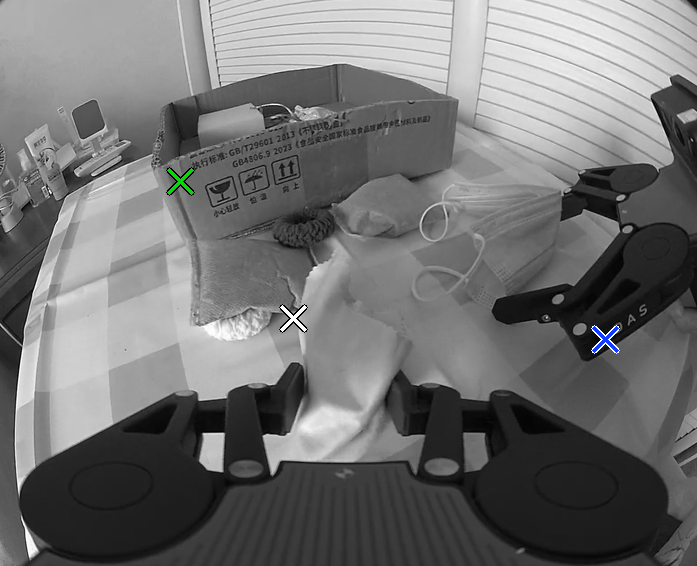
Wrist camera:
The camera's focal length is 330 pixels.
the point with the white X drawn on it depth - 19.1 cm
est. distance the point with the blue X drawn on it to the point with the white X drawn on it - 16.6 cm
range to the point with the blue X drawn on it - 11.5 cm
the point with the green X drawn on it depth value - 18.8 cm
